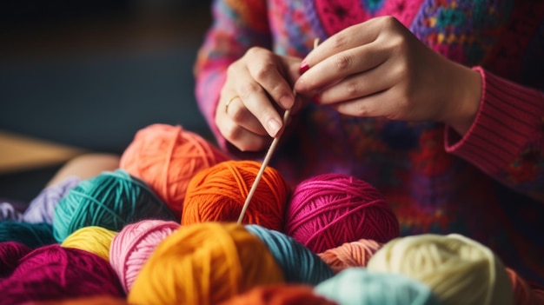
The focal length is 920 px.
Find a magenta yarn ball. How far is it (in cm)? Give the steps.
Location: (338, 213)
Endpoints: (287, 210), (395, 215)
Size in the image = sqrt((395 - 287)^2 + (215 - 210)^2) = 108 px
Physical size ≈ 7.9 cm
Depth = focal length * physical size / size in the image = 920 * 7.9 / 108 = 67.3 cm
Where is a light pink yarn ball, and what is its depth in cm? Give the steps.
Location: (137, 248)
Endpoints: (116, 272), (161, 220)
Size in the image = sqrt((161 - 116)^2 + (272 - 220)^2) = 69 px
Physical size ≈ 4.7 cm
Depth = focal length * physical size / size in the image = 920 * 4.7 / 69 = 62.7 cm
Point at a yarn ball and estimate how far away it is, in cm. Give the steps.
Location: (107, 204)
Endpoints: (55, 213), (156, 196)
Size in the image = sqrt((156 - 55)^2 + (213 - 196)^2) = 102 px
Physical size ≈ 8.0 cm
Depth = focal length * physical size / size in the image = 920 * 8.0 / 102 = 72.2 cm
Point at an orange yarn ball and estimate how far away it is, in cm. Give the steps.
Location: (233, 194)
Endpoints: (185, 196), (289, 194)
Size in the image = sqrt((289 - 185)^2 + (196 - 194)^2) = 104 px
Physical size ≈ 7.8 cm
Depth = focal length * physical size / size in the image = 920 * 7.8 / 104 = 69.0 cm
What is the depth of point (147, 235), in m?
0.64
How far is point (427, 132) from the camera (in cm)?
91.1
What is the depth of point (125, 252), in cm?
62.6
